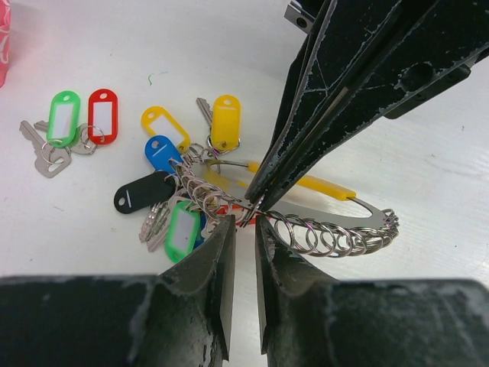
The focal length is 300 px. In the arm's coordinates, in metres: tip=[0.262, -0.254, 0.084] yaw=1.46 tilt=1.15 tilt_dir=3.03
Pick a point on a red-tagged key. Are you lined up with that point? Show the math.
Red-tagged key: pixel (102, 101)
Where the gripper would land if lowered straight down: (244, 221)
Gap right in the picture ≈ -0.112 m
Gap up in the picture ≈ 0.105 m
Picture right, in the arm's axes = (cos(yaw), sin(yaw)) = (cos(1.46), sin(1.46)) = (0.111, 0.994)
Picture up, in the arm's axes = (-sin(yaw), cos(yaw)) = (-0.994, 0.111)
Move = gap right × picture right + gap up × picture up = -0.112 × (0.111, 0.994) + 0.105 × (-0.994, 0.111) = (-0.117, -0.100) m
Goal = tip + move = (0.262, -0.254) + (-0.117, -0.100) = (0.145, -0.354) m
Length of the move = √((-0.117)² + (-0.100)²) = 0.154 m
Lined up (within 0.02 m)? 0.154 ≥ 0.02, so no
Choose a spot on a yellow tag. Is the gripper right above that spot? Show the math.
Yellow tag: pixel (157, 121)
Where the gripper would land if lowered straight down: (244, 221)
Gap right in the picture ≈ -0.068 m
Gap up in the picture ≈ 0.089 m
Picture right, in the arm's axes = (cos(yaw), sin(yaw)) = (cos(1.46), sin(1.46)) = (0.111, 0.994)
Picture up, in the arm's axes = (-sin(yaw), cos(yaw)) = (-0.994, 0.111)
Move = gap right × picture right + gap up × picture up = -0.068 × (0.111, 0.994) + 0.089 × (-0.994, 0.111) = (-0.096, -0.058) m
Goal = tip + move = (0.262, -0.254) + (-0.096, -0.058) = (0.166, -0.312) m
Length of the move = √((-0.096)² + (-0.058)²) = 0.112 m
Lined up (within 0.02 m)? 0.112 ≥ 0.02, so no
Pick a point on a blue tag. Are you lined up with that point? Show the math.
Blue tag: pixel (160, 151)
Where the gripper would land if lowered straight down: (244, 221)
Gap right in the picture ≈ -0.061 m
Gap up in the picture ≈ 0.061 m
Picture right, in the arm's axes = (cos(yaw), sin(yaw)) = (cos(1.46), sin(1.46)) = (0.111, 0.994)
Picture up, in the arm's axes = (-sin(yaw), cos(yaw)) = (-0.994, 0.111)
Move = gap right × picture right + gap up × picture up = -0.061 × (0.111, 0.994) + 0.061 × (-0.994, 0.111) = (-0.067, -0.054) m
Goal = tip + move = (0.262, -0.254) + (-0.067, -0.054) = (0.195, -0.308) m
Length of the move = √((-0.067)² + (-0.054)²) = 0.086 m
Lined up (within 0.02 m)? 0.086 ≥ 0.02, so no
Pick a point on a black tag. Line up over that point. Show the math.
Black tag: pixel (150, 190)
Where the gripper would land if lowered straight down: (244, 221)
Gap right in the picture ≈ -0.068 m
Gap up in the picture ≈ 0.032 m
Picture right, in the arm's axes = (cos(yaw), sin(yaw)) = (cos(1.46), sin(1.46)) = (0.111, 0.994)
Picture up, in the arm's axes = (-sin(yaw), cos(yaw)) = (-0.994, 0.111)
Move = gap right × picture right + gap up × picture up = -0.068 × (0.111, 0.994) + 0.032 × (-0.994, 0.111) = (-0.039, -0.064) m
Goal = tip + move = (0.262, -0.254) + (-0.039, -0.064) = (0.223, -0.318) m
Length of the move = √((-0.039)² + (-0.064)²) = 0.075 m
Lined up before moving (within 0.02 m)? 0.075 ≥ 0.02, so no
